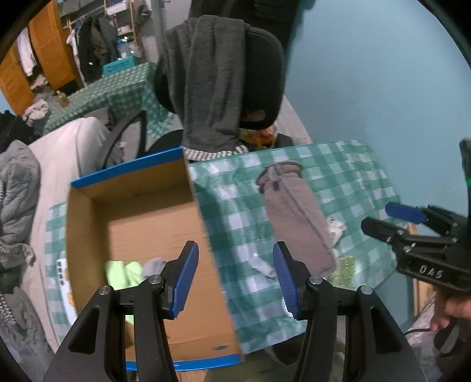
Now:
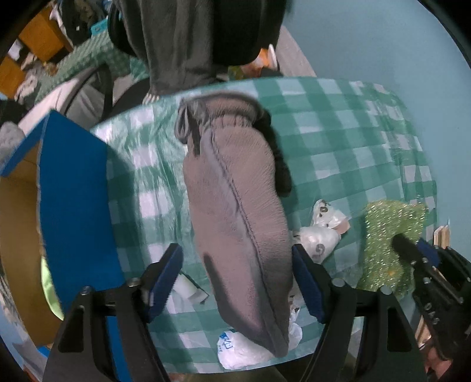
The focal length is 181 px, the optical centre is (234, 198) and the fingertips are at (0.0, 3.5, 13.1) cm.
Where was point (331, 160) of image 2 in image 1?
[329, 193]
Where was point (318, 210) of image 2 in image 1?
[329, 220]
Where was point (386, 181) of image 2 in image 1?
[362, 200]
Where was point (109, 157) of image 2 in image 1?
[198, 191]
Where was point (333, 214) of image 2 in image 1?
[337, 222]
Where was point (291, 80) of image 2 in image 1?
[303, 148]
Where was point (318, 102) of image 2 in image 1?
[319, 160]
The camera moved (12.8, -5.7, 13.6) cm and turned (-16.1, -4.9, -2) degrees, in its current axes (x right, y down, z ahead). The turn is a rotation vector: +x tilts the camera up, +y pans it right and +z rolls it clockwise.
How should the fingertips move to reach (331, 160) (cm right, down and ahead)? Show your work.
Same point in image 1: (329, 193)
Lens distortion: too large to triangulate
Depth ≈ 19.5 cm
Right of the camera ≈ 11.8 cm
Down from the camera ≈ -4.6 cm
From the fingertips = (right, down, depth) - fingertips = (11.8, -4.6, 19.5) - (0.0, 3.5, 13.1) = (11.8, -8.1, 6.4) cm
Would closing now pinch that exact spot? no
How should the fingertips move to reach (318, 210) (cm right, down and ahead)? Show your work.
Same point in image 1: (329, 220)
Lens distortion: too large to triangulate
Depth ≈ 17.1 cm
Right of the camera ≈ 8.6 cm
Down from the camera ≈ 1.2 cm
From the fingertips = (right, down, depth) - fingertips = (8.6, 1.2, 17.1) - (0.0, 3.5, 13.1) = (8.6, -2.3, 4.0) cm
Would closing now pinch that exact spot? no
